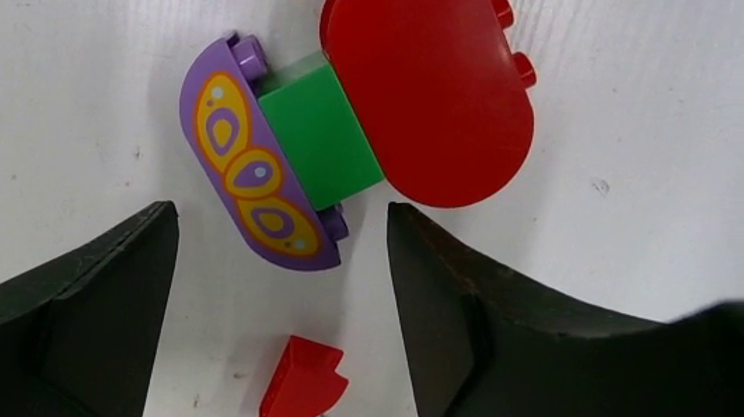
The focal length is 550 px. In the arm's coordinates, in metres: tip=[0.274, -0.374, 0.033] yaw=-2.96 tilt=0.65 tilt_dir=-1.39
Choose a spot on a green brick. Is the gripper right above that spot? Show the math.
Green brick: at (322, 130)
Where the gripper would land: (278, 214)
Error right in the picture ≈ 0.012 m
Error up in the picture ≈ 0.026 m
Picture right, in the arm's axes = (cos(yaw), sin(yaw)) = (cos(-2.96), sin(-2.96)) = (-0.984, -0.181)
Picture up, in the arm's axes = (-sin(yaw), cos(yaw)) = (0.181, -0.984)
Move = error right × picture right + error up × picture up = 0.012 × (-0.984, -0.181) + 0.026 × (0.181, -0.984) = (-0.007, -0.028) m
Target = tip + move = (0.274, -0.374) + (-0.007, -0.028) = (0.267, -0.402) m
Length of the move = √((-0.007)² + (-0.028)²) = 0.029 m
Lined up (within 0.02 m)? 0.029 ≥ 0.02, so no
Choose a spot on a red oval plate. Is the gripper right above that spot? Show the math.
Red oval plate: at (436, 79)
Where the gripper would land: (278, 214)
Error right in the picture ≈ 0.037 m
Error up in the picture ≈ 0.038 m
Picture right, in the arm's axes = (cos(yaw), sin(yaw)) = (cos(-2.96), sin(-2.96)) = (-0.984, -0.181)
Picture up, in the arm's axes = (-sin(yaw), cos(yaw)) = (0.181, -0.984)
Move = error right × picture right + error up × picture up = 0.037 × (-0.984, -0.181) + 0.038 × (0.181, -0.984) = (-0.030, -0.044) m
Target = tip + move = (0.274, -0.374) + (-0.030, -0.044) = (0.244, -0.418) m
Length of the move = √((-0.030)² + (-0.044)²) = 0.053 m
Lined up (within 0.02 m)? 0.053 ≥ 0.02, so no
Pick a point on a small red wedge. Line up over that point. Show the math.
Small red wedge: at (299, 388)
Where the gripper would land: (278, 214)
Error right in the picture ≈ 0.004 m
Error up in the picture ≈ -0.059 m
Picture right, in the arm's axes = (cos(yaw), sin(yaw)) = (cos(-2.96), sin(-2.96)) = (-0.984, -0.181)
Picture up, in the arm's axes = (-sin(yaw), cos(yaw)) = (0.181, -0.984)
Move = error right × picture right + error up × picture up = 0.004 × (-0.984, -0.181) + (-0.059) × (0.181, -0.984) = (-0.015, 0.057) m
Target = tip + move = (0.274, -0.374) + (-0.015, 0.057) = (0.259, -0.317) m
Length of the move = √((-0.015)² + 0.057²) = 0.059 m
Lined up before moving (within 0.02 m)? 0.059 ≥ 0.02, so no
